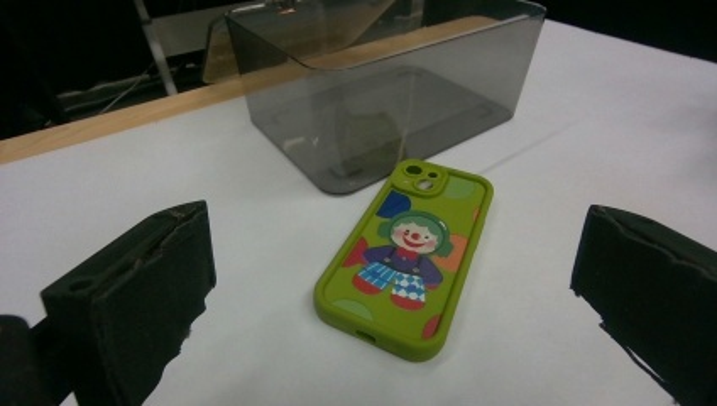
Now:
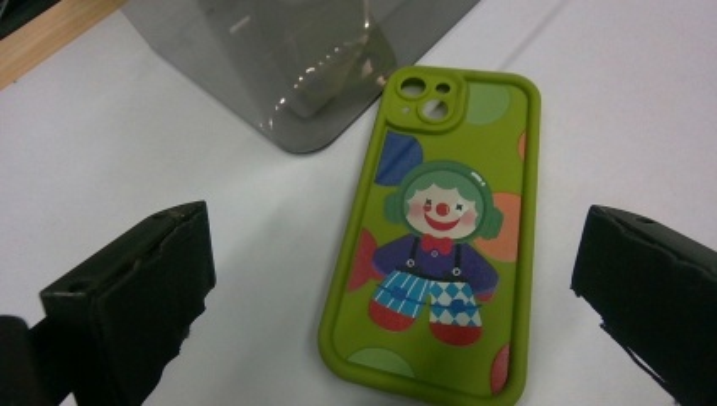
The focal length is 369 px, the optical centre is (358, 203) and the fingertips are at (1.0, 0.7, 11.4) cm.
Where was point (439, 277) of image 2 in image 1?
[404, 270]
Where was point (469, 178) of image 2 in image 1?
[437, 223]
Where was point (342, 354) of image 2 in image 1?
[328, 299]
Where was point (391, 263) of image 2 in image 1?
[374, 257]
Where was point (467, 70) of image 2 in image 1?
[450, 168]
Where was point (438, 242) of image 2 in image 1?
[408, 252]
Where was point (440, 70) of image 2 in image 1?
[433, 165]
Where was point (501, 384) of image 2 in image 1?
[429, 335]
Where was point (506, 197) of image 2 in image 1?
[458, 238]
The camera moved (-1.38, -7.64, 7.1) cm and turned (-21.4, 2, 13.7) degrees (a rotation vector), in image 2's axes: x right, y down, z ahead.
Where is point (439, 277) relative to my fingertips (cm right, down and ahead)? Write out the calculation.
Match in image 1: (404, 270)
Lens distortion: small
With the camera's turn undone = (404, 270) rotated by (21.4, -2, -13.7) degrees = (389, 120)
Shift in y = 120 - 277 = -157 px
Pixels from centre = 120 - 203 = -83 px
Depth = (focal length × move down - pixels from centre × move ahead) / shift = (369 × (-7.64) - (-83) × 7.1) / (-157) = (-2819.16 - (-589.3)) / (-157) = -2229.86 / (-157) = 14.2 cm
Right of the camera = (x - centre x) × depth / focal length = (439 - 358) × 14.2 / 369 = 3.1 cm
Down from the camera = (y - centre y) × depth / focal length = (277 - 203) × 14.2 / 369 = 2.8 cm
Offset = (right, down, depth) - fingertips = (3.1, 2.8, 14.2) - (1.0, 0.7, 11.4) = (2.1, 2.1, 2.8) cm
Would the fingertips close on that exact spot? no
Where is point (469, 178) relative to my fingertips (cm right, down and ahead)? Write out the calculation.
Match in image 1: (437, 223)
Lens distortion: small
With the camera's turn undone = (437, 223) rotated by (21.4, -2, -13.7) degrees = (413, 63)
Shift in y = 63 - 178 = -115 px
Pixels from centre = 63 - 203 = -140 px
Depth = (focal length × move down - pixels from centre × move ahead) / shift = (369 × (-7.64) - (-140) × 7.1) / (-115) = (-2819.16 - (-994)) / (-115) = -1825.16 / (-115) = 15.9 cm
Right of the camera = (x - centre x) × depth / focal length = (469 - 358) × 15.9 / 369 = 4.8 cm
Down from the camera = (y - centre y) × depth / focal length = (178 - 203) × 15.9 / 369 = -1.1 cm
Offset = (right, down, depth) - fingertips = (4.8, -1.1, 15.9) - (1.0, 0.7, 11.4) = (3.8, -1.8, 4.5) cm
Would the fingertips close on that exact spot? no
